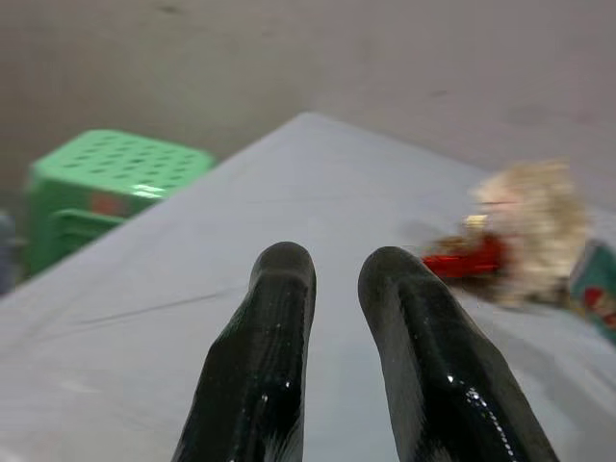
**Find the depth of the surface at (554,370). (Unit: metres) Answer in a sentence.**
From the viewpoint of this photo, the surface at (554,370) is 0.266 m away.

**Tell me the distance from the camera to the surface at (342,17). (Unit: metres) Answer in a sentence.**
The depth of the surface at (342,17) is 0.810 m.

**What's the distance from my viewpoint to the surface at (226,273) in metres? Answer in a sentence.**
The surface at (226,273) appears at a camera distance of 0.256 m.

